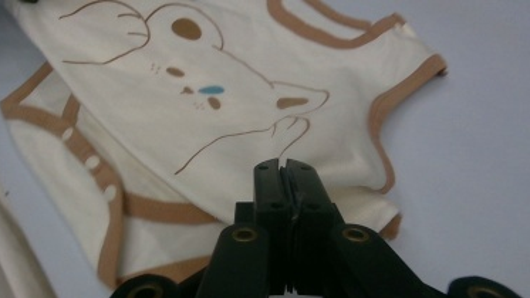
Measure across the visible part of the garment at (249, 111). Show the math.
Real size: about 25.8 cm
Edge pixels: (7, 99), (384, 118)
Size in pixels = sqrt((384 - 7)^2 + (118 - 99)^2) = 377 px
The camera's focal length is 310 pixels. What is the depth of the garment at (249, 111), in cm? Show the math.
Distance from the camera = focal length * real size / size in pixels = 310 * 25.8 / 377 = 21.2 cm
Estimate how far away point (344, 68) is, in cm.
22.8
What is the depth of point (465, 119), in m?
0.20
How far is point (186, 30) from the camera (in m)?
0.23
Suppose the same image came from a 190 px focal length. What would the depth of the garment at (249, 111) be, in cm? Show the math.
Distance from the camera = focal length * real size / size in pixels = 190 * 25.8 / 377 = 13.0 cm
